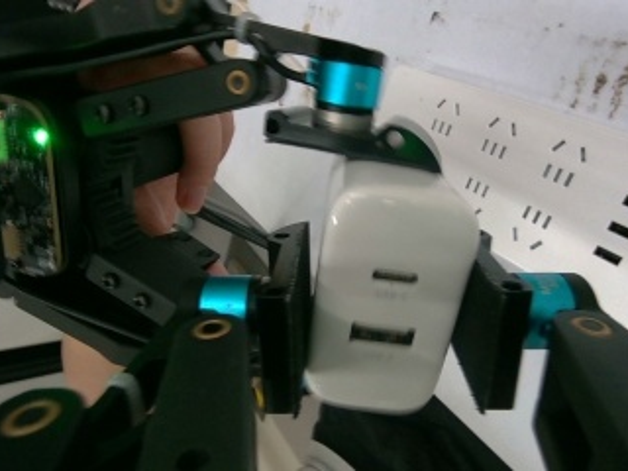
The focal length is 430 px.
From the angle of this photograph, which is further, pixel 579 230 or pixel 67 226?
pixel 579 230

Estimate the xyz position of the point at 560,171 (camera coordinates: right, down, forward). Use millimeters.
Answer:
(133, -34, 223)

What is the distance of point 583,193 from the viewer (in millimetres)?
214

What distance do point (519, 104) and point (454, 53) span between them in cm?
8.5

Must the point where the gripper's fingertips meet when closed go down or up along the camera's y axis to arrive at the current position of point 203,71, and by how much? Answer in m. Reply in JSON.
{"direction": "up", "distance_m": 0.046}

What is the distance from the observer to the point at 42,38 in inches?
4.03

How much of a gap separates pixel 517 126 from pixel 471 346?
195 mm

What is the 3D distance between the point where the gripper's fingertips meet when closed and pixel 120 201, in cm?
7.5

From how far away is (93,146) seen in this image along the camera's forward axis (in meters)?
0.115

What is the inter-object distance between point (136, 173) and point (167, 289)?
40mm

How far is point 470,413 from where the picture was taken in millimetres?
302

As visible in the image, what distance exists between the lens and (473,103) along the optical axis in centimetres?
26.1

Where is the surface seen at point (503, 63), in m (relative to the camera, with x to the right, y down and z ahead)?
(0.125, -0.113, 0.274)

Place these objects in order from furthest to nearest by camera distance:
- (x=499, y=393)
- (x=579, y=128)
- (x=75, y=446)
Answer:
1. (x=579, y=128)
2. (x=499, y=393)
3. (x=75, y=446)

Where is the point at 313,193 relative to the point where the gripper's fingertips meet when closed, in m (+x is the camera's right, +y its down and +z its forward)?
(-0.014, -0.049, 0.321)

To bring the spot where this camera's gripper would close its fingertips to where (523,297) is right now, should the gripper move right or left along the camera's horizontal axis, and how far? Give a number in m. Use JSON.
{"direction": "right", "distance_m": 0.025}

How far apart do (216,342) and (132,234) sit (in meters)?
0.081

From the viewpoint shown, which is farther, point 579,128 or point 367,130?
point 579,128

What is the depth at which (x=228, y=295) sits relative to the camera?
0.275 ft

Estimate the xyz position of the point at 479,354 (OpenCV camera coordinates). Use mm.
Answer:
(34, 24, 85)

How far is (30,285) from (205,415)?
4.01 inches

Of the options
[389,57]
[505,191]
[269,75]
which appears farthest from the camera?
[389,57]

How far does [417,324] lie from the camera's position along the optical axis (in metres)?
0.089

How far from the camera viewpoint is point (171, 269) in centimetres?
13.1

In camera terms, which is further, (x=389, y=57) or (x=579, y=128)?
(x=389, y=57)

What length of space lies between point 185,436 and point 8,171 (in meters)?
0.098

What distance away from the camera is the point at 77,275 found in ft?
0.435
